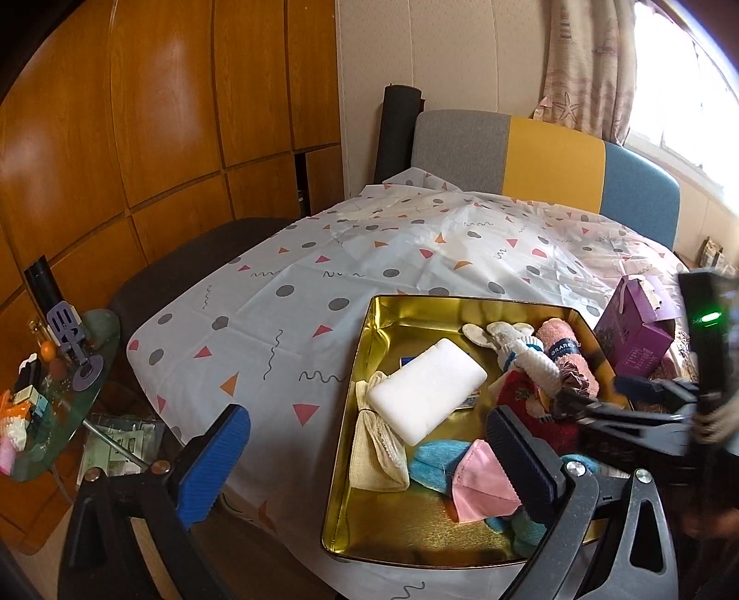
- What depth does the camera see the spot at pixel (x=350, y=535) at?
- 7 in
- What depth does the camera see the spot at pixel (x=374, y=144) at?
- 50 in
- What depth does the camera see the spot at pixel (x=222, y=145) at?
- 30 in
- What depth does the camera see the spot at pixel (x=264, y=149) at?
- 37 in
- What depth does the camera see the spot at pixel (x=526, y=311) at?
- 13 in
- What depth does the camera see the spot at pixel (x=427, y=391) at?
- 9 in
